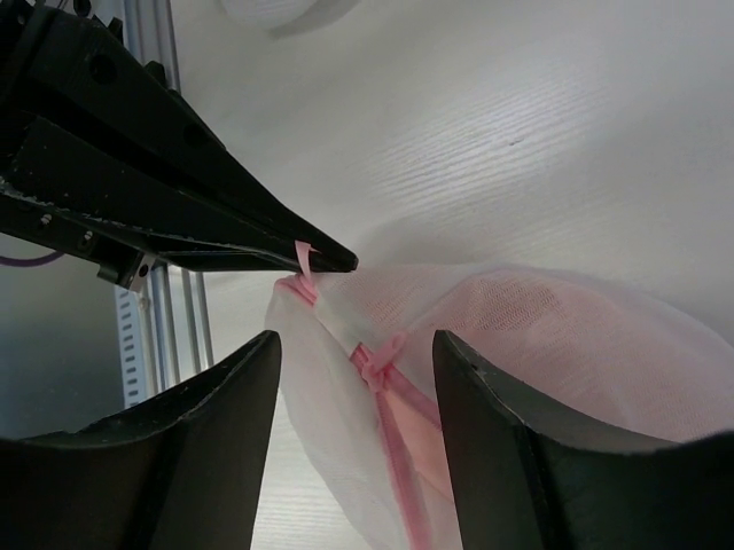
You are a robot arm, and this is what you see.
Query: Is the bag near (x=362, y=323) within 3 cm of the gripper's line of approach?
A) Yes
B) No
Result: A
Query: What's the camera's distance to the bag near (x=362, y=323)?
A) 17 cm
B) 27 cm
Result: A
